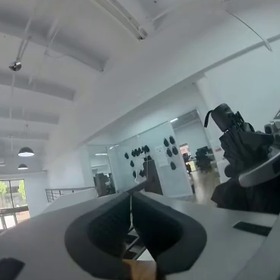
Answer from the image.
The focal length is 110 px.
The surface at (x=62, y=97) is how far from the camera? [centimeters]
266.6
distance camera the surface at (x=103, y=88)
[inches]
86.7
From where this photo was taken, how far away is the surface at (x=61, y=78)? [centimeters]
220.9
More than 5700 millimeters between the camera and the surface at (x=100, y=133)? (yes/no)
No.
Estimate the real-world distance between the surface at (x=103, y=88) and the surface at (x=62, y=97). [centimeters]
146.5
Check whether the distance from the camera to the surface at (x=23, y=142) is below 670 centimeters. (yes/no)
Yes.
